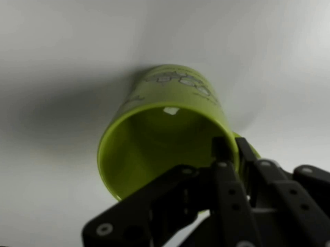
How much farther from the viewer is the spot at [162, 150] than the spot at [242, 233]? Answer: By about 6.0in.
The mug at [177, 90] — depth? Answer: Estimated at 6.2in.
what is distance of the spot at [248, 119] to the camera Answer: Maybe 9.4in.
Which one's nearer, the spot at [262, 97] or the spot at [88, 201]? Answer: Looks like the spot at [262, 97].
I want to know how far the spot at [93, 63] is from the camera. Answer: The camera is 8.9in from the spot at [93, 63].
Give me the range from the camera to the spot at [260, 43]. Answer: Approximately 8.1in.
